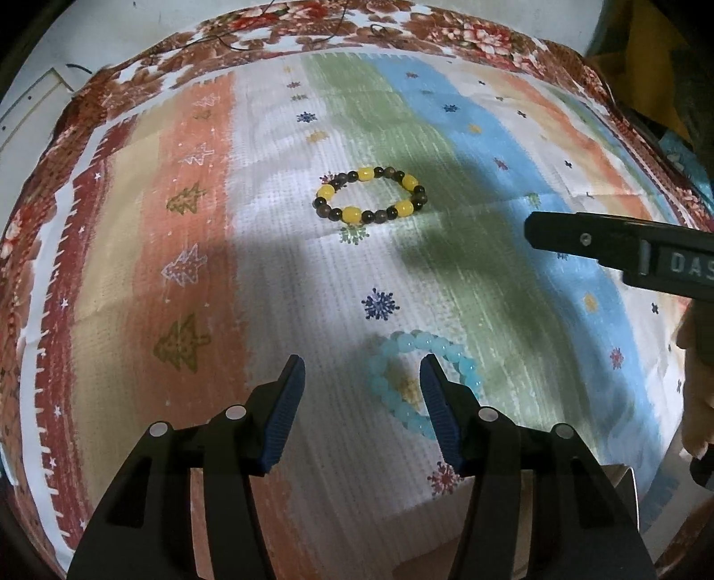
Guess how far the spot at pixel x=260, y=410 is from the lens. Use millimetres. 80
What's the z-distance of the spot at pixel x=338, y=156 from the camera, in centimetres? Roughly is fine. 23
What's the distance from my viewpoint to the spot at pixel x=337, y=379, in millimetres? 153
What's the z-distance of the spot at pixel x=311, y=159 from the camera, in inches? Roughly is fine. 9
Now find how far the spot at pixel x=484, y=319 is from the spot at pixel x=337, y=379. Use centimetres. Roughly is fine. 11
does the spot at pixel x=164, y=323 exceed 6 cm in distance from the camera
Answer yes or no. Yes.
